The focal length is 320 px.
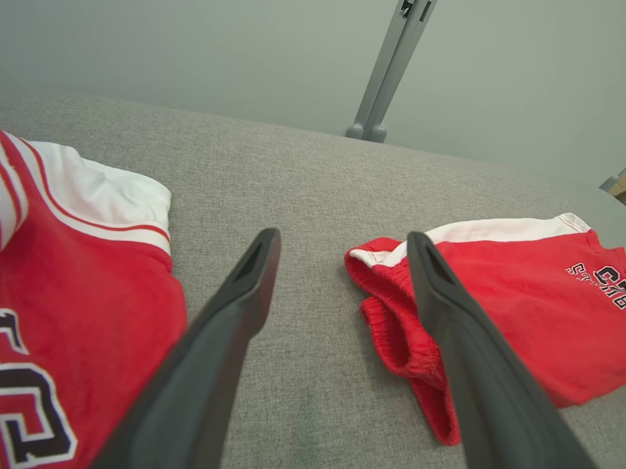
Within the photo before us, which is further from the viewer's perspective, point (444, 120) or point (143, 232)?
point (444, 120)

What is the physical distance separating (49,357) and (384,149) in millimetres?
347

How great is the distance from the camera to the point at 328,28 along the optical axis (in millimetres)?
481

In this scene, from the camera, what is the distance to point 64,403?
0.131 m

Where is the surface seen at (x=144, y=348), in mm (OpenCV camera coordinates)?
(-77, 53, 151)

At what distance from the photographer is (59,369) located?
5.25 inches

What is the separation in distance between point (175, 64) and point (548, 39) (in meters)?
0.686

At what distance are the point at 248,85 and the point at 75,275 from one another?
45.5cm

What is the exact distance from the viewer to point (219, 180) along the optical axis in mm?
258

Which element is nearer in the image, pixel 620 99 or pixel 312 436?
pixel 312 436

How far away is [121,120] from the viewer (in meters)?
0.283

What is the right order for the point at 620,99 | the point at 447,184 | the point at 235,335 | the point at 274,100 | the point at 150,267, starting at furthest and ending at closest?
the point at 620,99, the point at 274,100, the point at 447,184, the point at 150,267, the point at 235,335

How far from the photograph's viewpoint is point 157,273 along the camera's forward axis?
0.177 m

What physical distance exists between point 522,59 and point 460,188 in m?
0.462

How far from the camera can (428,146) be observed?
2.376 ft

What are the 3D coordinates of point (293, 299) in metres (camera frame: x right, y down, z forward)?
(-0.012, 0.041, 0.204)

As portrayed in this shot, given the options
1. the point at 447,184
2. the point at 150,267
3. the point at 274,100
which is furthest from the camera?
the point at 274,100

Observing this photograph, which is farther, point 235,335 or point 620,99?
point 620,99

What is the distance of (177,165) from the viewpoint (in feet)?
0.846

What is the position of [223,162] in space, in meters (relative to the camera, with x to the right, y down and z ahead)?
(-0.076, -0.062, 0.275)

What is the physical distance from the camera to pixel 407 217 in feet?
0.951

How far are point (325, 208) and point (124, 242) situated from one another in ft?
0.481

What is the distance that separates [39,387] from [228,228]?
0.129 metres
